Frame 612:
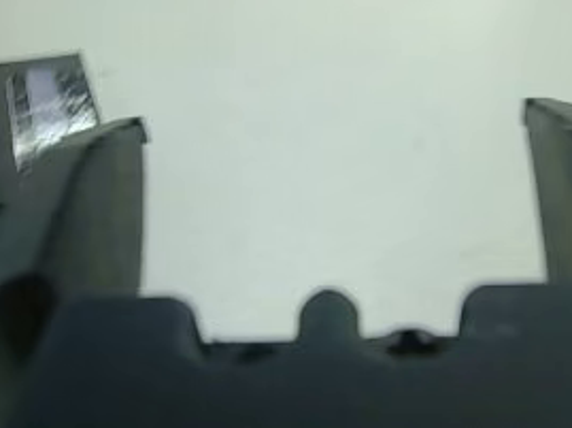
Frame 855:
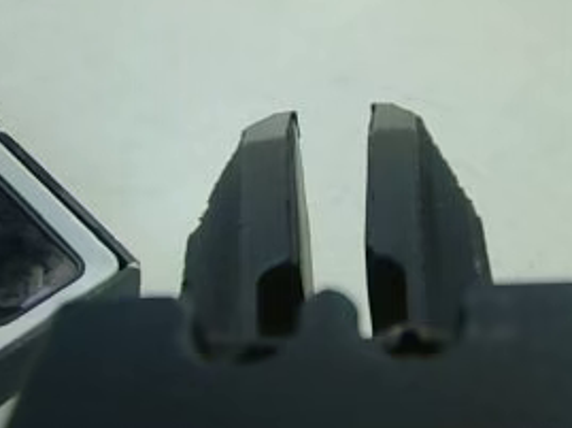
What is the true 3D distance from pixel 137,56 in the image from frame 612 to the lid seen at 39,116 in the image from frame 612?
110 millimetres.
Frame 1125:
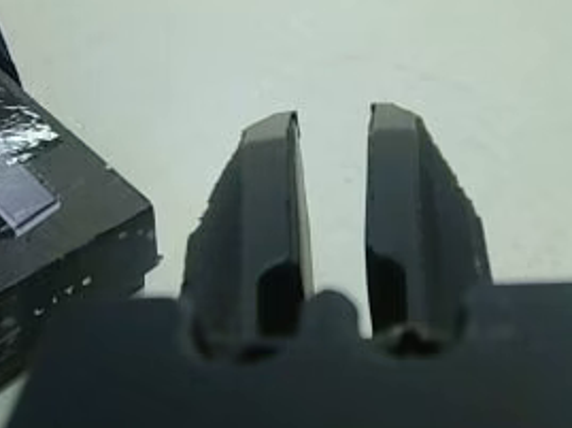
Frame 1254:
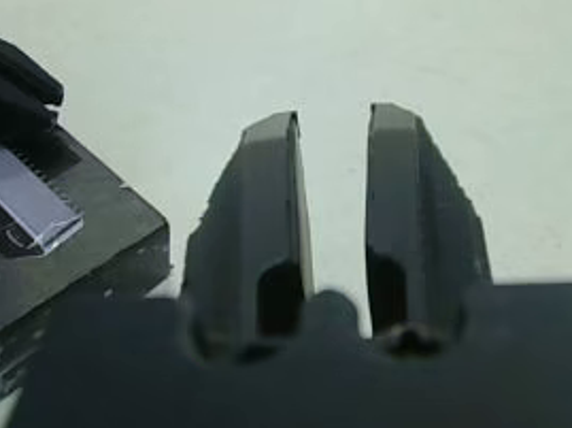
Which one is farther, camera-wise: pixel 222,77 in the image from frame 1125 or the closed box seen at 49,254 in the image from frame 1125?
Pixel 222,77 in the image from frame 1125.
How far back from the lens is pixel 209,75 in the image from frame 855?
275 millimetres.
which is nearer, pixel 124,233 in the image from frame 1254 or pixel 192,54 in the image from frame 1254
Pixel 124,233 in the image from frame 1254.
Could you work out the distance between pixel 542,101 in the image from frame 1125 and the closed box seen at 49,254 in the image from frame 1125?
219 millimetres.
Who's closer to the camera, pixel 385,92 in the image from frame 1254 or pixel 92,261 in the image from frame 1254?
Pixel 92,261 in the image from frame 1254.
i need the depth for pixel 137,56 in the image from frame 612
404 millimetres.
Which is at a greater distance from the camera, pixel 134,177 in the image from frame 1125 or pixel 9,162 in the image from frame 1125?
Pixel 134,177 in the image from frame 1125.
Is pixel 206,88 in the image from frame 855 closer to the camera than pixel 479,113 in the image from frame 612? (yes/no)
Yes.
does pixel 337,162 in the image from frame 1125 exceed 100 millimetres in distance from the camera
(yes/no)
Yes.
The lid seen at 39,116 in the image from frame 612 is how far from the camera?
310 millimetres.
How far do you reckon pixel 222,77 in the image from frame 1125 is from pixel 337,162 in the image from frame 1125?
61 millimetres.
